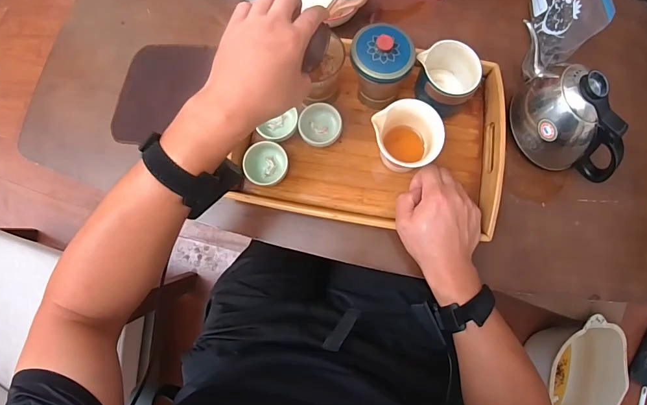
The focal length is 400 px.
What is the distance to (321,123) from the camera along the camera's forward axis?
52.1 cm

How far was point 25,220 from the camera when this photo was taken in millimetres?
1150

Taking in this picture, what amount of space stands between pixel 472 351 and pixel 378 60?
1.121 feet

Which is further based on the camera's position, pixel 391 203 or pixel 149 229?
pixel 391 203

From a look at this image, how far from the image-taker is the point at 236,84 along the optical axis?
33.0 cm

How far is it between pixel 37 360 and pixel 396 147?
462 millimetres

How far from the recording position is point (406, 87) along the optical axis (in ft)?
1.700

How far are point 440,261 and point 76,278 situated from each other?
0.366m

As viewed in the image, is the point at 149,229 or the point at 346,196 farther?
the point at 346,196

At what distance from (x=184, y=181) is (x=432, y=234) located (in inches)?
10.71

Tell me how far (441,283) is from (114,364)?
0.339 m

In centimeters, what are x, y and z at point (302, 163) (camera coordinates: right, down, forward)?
(-2.8, -5.2, 53.3)

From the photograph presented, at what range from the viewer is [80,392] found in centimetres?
22.7

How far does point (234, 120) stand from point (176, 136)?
0.052m

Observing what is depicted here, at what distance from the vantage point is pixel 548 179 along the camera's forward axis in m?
0.507

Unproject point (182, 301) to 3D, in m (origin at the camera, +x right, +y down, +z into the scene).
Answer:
(-0.373, 0.278, 1.023)

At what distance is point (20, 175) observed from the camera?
3.817 feet

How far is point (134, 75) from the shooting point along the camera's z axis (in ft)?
1.863

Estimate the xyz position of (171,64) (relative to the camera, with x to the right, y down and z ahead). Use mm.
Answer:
(-239, -216, 575)

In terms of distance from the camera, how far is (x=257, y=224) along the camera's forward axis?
0.551m
